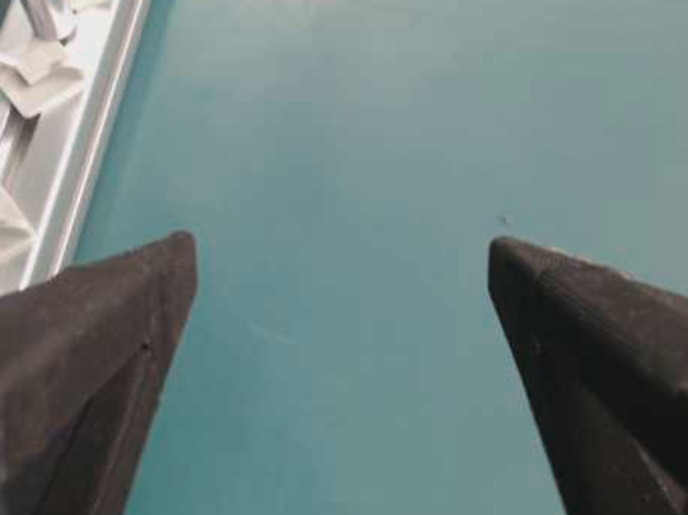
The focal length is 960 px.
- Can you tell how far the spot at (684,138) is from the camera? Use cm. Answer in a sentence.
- Its depth is about 29.8cm.
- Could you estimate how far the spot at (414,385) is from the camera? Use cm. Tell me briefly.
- Somewhere near 26.4cm.
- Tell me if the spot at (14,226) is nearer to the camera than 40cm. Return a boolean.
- true
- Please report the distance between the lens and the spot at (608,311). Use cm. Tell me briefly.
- Close to 11.6cm.
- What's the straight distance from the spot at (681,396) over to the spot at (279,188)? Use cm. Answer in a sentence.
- That's roughly 20.2cm.
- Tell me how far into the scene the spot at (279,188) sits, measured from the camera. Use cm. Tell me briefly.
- Roughly 28.5cm from the viewpoint.
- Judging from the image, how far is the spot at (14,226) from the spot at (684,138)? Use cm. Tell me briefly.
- Roughly 19.9cm.
